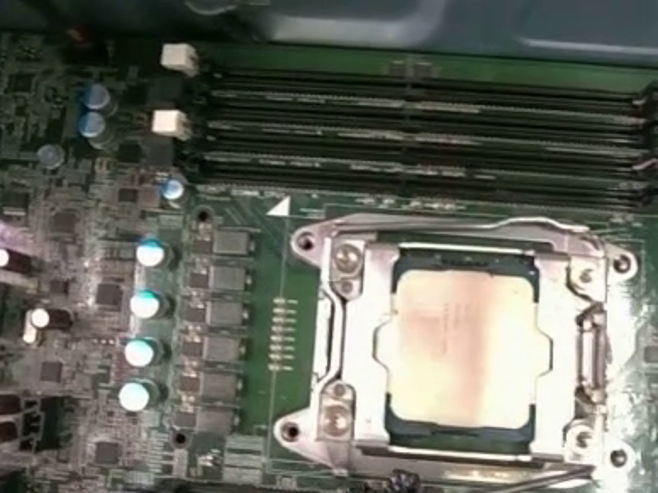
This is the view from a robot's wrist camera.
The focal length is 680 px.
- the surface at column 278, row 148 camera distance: 20.7 centimeters
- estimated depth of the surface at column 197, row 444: 19.7 centimeters
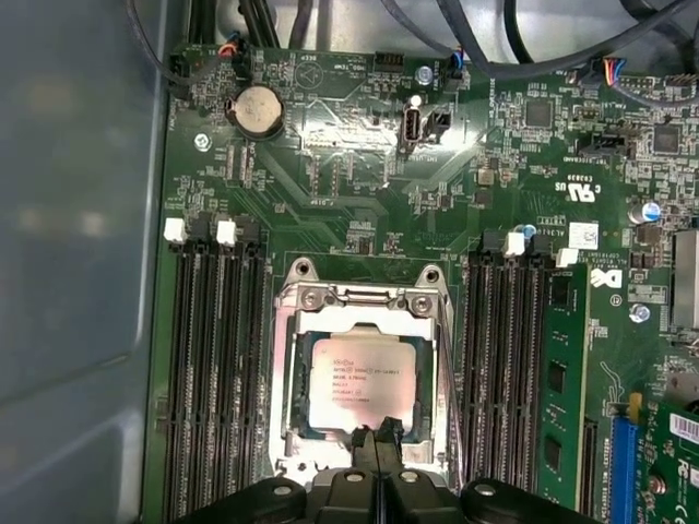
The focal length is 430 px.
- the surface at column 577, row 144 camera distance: 19.2 centimeters
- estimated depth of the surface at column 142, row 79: 17.0 centimeters
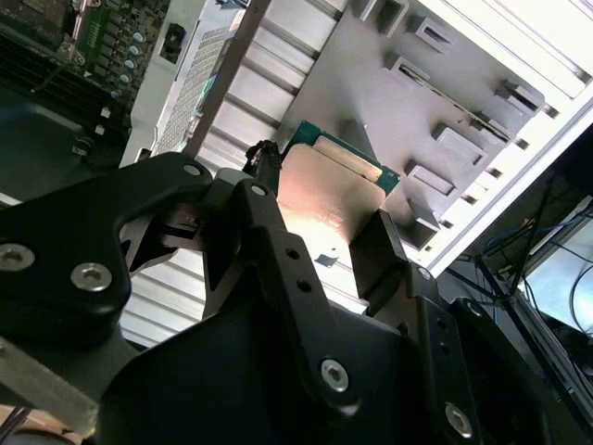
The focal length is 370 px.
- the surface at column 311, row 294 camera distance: 8.0 centimeters
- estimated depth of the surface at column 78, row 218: 7.4 centimeters
